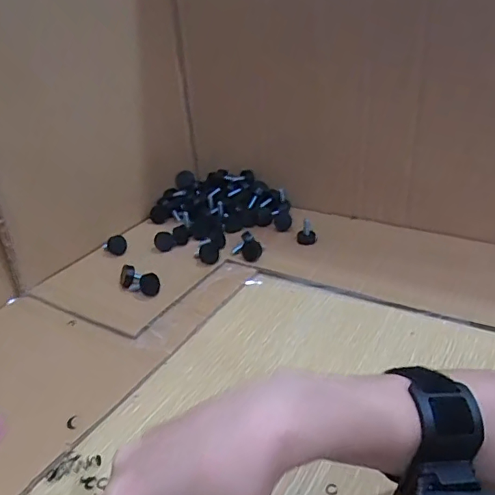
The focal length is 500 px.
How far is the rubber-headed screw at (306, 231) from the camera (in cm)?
65.4
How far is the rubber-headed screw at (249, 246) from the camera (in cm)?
63.6
